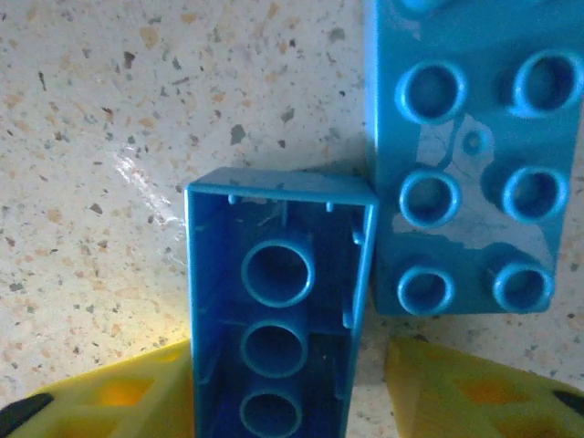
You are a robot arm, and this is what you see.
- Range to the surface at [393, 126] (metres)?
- Approx. 0.056m
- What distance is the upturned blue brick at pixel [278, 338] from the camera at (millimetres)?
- Approx. 76mm
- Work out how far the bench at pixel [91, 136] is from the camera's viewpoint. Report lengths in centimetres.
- Approx. 8.1cm
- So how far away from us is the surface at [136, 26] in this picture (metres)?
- Approx. 0.074m
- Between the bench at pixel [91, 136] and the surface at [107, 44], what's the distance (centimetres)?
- Approx. 2.0cm
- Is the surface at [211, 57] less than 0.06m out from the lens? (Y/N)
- N
